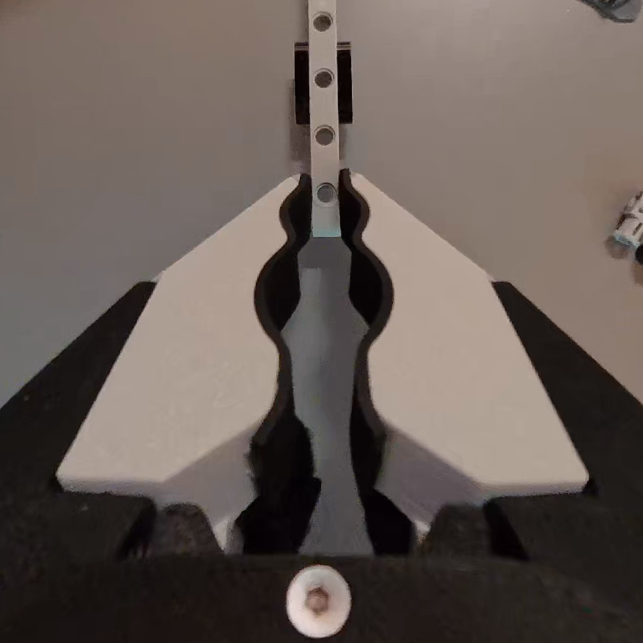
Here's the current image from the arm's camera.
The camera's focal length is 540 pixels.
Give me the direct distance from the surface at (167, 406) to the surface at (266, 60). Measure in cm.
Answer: Straight line: 12.1 centimetres.
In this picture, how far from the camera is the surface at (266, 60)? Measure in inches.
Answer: Close to 6.1 inches.
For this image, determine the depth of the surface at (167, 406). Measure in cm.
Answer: Close to 7.5 centimetres.
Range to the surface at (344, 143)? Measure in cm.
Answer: About 15.7 centimetres from the camera.
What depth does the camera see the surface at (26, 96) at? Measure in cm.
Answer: Somewhere near 16.2 centimetres.
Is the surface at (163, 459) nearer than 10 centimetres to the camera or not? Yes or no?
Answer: Yes
